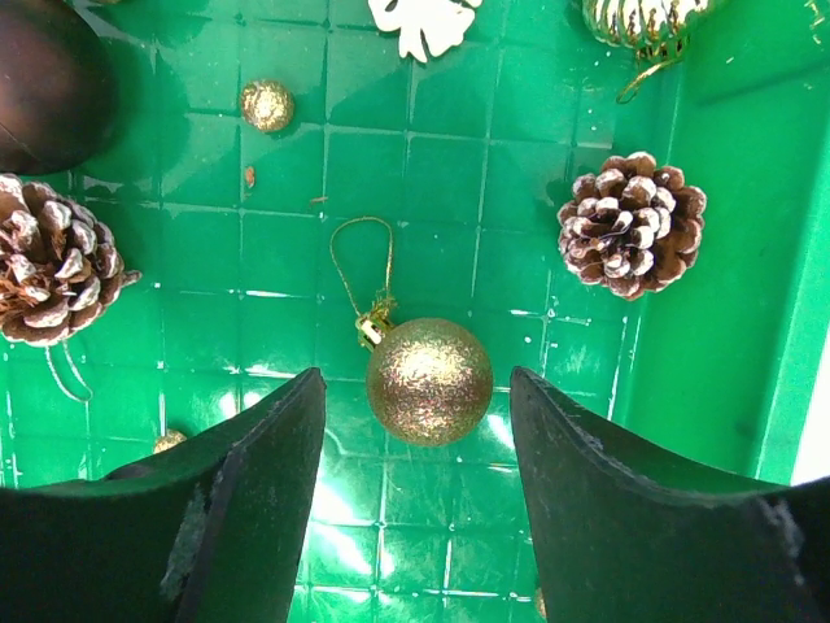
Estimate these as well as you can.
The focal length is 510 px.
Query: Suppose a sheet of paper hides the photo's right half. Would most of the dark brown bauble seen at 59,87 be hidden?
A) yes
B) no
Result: B) no
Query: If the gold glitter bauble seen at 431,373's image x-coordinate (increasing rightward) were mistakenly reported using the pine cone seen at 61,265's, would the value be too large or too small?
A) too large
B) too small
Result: B) too small
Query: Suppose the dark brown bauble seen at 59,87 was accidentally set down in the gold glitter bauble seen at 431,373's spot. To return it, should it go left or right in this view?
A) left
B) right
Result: A) left
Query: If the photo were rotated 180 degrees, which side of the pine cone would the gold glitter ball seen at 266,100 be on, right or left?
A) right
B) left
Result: B) left
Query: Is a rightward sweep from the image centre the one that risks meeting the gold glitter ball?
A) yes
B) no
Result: B) no
